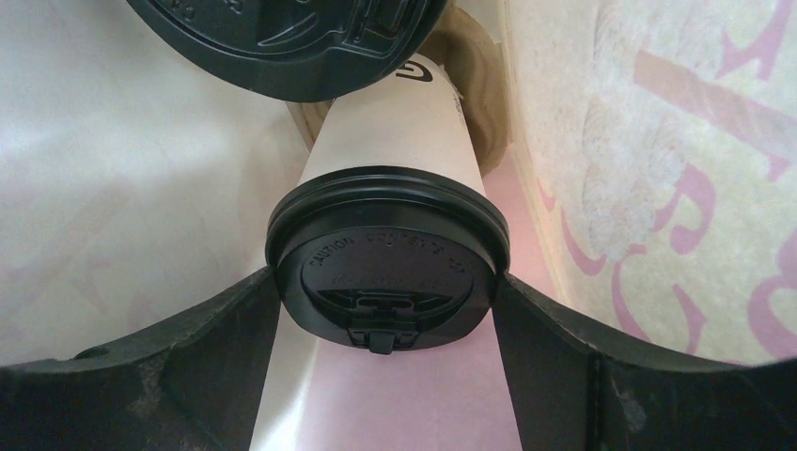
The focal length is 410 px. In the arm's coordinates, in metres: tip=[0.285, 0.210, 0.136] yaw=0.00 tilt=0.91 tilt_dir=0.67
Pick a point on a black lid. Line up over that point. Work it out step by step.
Black lid: at (388, 243)
Going straight down, the gripper lands at: (385, 279)
Offset right in the picture ≈ -0.014 m
Offset up in the picture ≈ 0.023 m
Picture right, in the arm's axes = (cos(yaw), sin(yaw)) = (cos(0.00), sin(0.00)) = (1.000, 0.000)
Picture up, in the arm's axes = (-sin(yaw), cos(yaw)) = (0.000, 1.000)
Move = offset right × picture right + offset up × picture up = -0.014 × (1.000, 0.000) + 0.023 × (0.000, 1.000) = (-0.014, 0.023) m
Goal = tip + move = (0.285, 0.210) + (-0.014, 0.023) = (0.271, 0.233) m
Length of the move = √((-0.014)² + 0.023²) = 0.027 m
Lined up before the move (within 0.02 m)? 0.027 ≥ 0.02, so no
